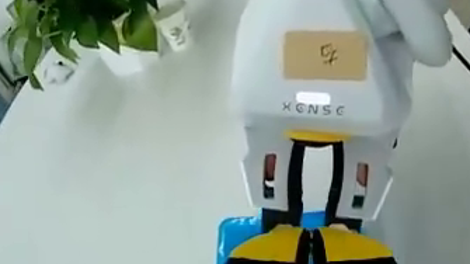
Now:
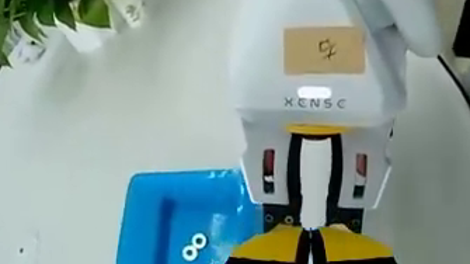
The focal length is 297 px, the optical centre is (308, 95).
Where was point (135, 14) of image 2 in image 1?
[180, 38]
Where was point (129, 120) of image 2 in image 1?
[191, 152]
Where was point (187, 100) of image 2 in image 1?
hidden
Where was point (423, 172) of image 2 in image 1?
out of view
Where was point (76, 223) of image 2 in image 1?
out of view
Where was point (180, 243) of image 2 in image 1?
out of view
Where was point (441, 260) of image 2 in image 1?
out of view
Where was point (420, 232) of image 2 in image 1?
out of view
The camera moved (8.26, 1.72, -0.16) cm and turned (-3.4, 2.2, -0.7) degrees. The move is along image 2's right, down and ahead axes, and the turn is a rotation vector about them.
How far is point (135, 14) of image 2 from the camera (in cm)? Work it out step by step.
Match in image 1: (180, 38)
Lens distortion: too large to triangulate
Estimated depth ≈ 49.9 cm
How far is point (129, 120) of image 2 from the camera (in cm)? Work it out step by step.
Match in image 1: (191, 152)
Lens distortion: too large to triangulate
Estimated depth ≈ 36.0 cm
